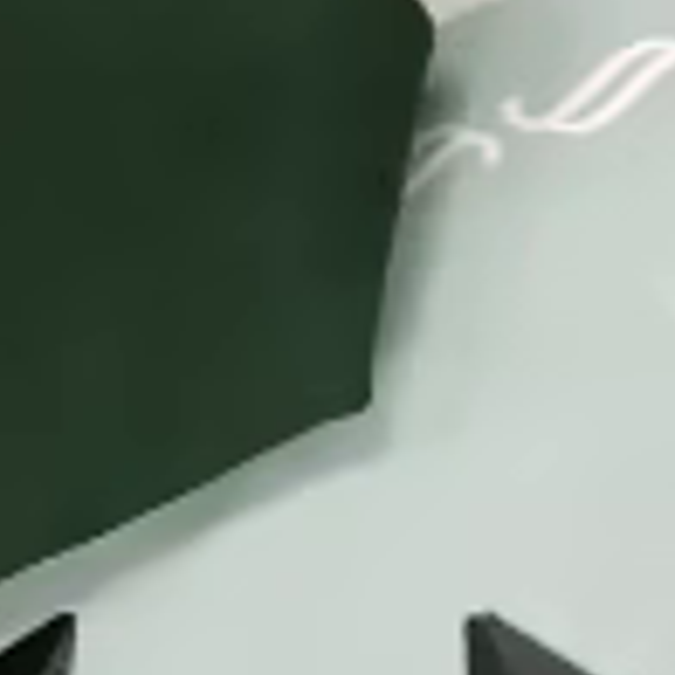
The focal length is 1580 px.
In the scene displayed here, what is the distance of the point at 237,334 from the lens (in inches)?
11.10

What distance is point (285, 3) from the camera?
263mm

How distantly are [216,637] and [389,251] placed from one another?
0.09m

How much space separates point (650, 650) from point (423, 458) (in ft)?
0.16

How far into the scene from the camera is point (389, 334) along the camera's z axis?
273mm

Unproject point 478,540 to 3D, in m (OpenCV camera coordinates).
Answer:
(0.024, 0.035, 0.273)

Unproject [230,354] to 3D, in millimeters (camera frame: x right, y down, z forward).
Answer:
(-19, 3, 283)

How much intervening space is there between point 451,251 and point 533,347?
0.84 inches

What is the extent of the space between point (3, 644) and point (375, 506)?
0.09m

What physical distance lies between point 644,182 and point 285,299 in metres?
0.07

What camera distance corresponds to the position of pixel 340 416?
27.5cm

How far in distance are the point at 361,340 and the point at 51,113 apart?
72 mm

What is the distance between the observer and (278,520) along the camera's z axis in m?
0.29

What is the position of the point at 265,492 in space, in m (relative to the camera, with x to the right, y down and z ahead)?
(-0.013, 0.029, 0.290)

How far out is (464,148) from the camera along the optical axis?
0.26 meters

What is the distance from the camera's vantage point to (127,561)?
307 millimetres

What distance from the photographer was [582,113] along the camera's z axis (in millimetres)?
252

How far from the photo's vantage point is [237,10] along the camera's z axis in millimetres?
267
